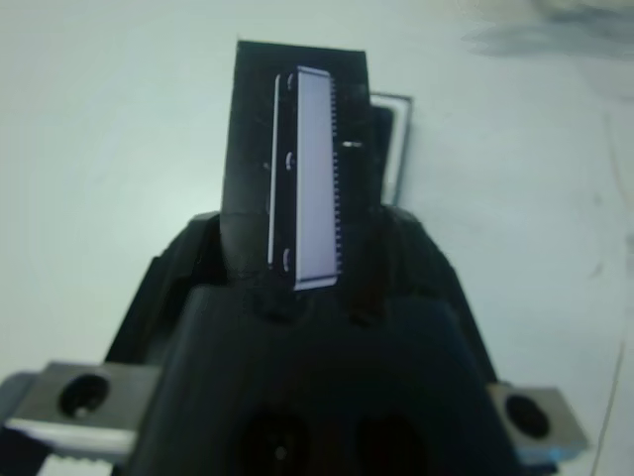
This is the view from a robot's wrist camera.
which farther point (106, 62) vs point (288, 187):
point (106, 62)
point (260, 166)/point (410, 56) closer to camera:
point (260, 166)
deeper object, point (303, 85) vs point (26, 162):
point (26, 162)
